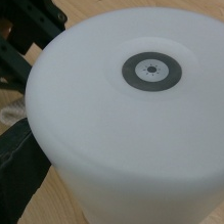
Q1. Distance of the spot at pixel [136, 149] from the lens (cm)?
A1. 5.4 cm.

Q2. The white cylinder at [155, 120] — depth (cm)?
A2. 5.8 cm.

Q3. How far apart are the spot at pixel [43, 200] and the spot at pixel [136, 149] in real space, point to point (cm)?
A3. 13.9 cm.

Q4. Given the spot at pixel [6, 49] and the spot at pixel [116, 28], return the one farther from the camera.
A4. The spot at pixel [6, 49].

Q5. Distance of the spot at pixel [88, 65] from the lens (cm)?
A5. 7.0 cm.

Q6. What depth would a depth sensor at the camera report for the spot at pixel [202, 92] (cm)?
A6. 6.3 cm.

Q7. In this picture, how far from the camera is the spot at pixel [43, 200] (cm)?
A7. 16.8 cm.

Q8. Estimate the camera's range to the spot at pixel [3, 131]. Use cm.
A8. 21.1 cm.

